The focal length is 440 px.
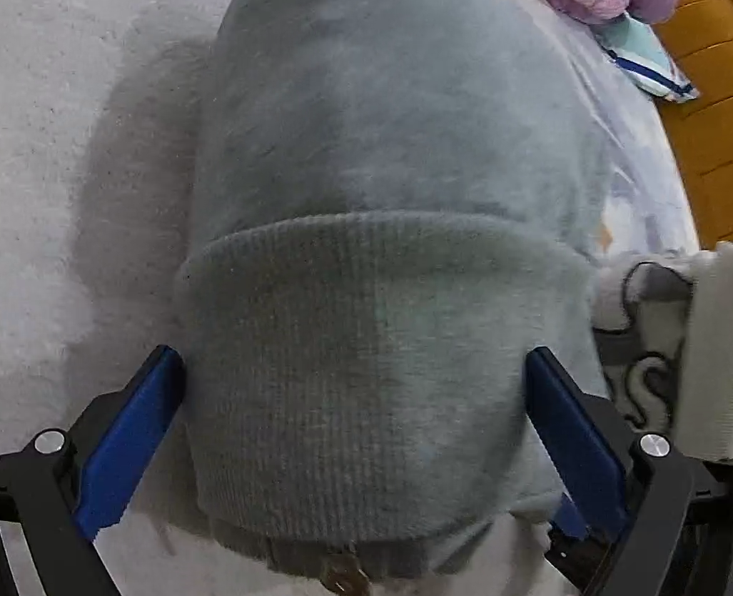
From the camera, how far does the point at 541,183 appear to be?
11.7cm

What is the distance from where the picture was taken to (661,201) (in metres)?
0.721

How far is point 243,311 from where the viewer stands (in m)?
0.099

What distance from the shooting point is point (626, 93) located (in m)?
0.758

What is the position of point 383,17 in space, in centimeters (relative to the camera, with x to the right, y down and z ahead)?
(0.6, -7.8, 10.6)

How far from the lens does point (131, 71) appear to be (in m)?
0.140

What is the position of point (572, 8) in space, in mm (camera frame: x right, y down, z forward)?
(396, -517, 617)

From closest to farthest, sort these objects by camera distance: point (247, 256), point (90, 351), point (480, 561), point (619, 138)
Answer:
point (247, 256) < point (90, 351) < point (480, 561) < point (619, 138)

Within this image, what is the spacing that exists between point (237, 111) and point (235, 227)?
37 millimetres

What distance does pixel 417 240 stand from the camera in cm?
9.2

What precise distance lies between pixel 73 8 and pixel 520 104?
180 millimetres

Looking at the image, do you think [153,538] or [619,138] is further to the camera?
[619,138]

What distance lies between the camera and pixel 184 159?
15.2 centimetres

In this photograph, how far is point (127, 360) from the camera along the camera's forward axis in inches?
5.07

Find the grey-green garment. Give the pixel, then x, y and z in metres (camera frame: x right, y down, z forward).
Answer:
[387,172], at (0.005, -0.028, 0.097)

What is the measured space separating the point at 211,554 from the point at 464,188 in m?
0.148

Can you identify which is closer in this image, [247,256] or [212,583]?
[247,256]

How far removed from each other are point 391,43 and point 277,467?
111 millimetres
